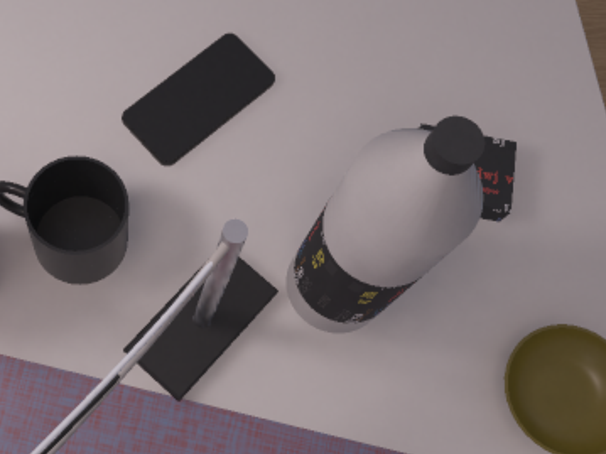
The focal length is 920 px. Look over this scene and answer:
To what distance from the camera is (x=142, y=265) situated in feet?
2.620

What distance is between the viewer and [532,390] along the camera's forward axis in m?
0.825

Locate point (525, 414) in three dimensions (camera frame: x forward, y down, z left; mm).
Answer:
(814, 159, -186)

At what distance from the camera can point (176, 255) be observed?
80.7 cm

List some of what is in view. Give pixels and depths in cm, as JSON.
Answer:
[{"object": "bowl", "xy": [571, 392], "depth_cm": 83.1}, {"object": "mug", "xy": [73, 218], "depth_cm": 79.6}, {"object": "bottle", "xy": [389, 223], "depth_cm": 58.5}]

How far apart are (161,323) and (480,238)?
1.279ft

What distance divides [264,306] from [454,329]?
17.1cm

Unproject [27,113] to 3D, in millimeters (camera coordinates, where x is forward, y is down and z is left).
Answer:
(824, -106, 254)

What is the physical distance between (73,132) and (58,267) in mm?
149

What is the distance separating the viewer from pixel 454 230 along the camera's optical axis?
1.939ft

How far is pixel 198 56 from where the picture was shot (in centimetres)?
86.6

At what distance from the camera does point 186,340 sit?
0.768 metres

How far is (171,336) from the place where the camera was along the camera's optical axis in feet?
2.513

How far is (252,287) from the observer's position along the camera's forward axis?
0.794m
